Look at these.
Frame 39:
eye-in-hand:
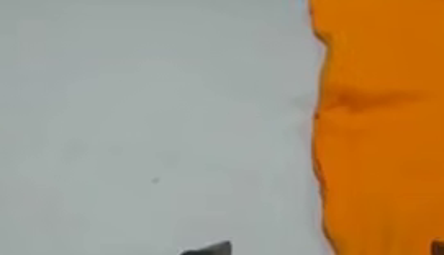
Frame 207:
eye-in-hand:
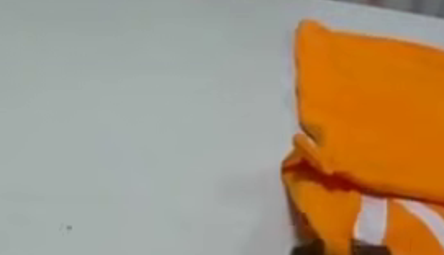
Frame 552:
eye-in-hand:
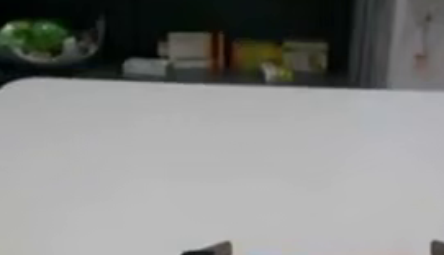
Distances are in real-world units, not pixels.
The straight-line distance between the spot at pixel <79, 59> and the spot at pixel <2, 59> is 0.224 m.
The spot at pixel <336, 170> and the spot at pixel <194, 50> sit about 1.373 m from each other.
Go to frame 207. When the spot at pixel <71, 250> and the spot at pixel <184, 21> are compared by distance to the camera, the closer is the spot at pixel <71, 250>.
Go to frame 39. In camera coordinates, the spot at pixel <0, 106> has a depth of 0.322 m.
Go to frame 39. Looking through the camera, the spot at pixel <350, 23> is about 0.455 m away.
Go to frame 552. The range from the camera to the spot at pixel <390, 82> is 1.534 m.
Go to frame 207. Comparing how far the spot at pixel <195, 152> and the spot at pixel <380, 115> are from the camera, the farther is the spot at pixel <380, 115>.
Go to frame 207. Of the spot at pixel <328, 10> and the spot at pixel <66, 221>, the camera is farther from the spot at pixel <328, 10>.
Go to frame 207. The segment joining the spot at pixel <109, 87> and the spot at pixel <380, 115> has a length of 0.174 m.
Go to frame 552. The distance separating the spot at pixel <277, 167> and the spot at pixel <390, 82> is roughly 1.164 m.
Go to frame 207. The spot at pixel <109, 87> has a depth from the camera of 0.346 m.
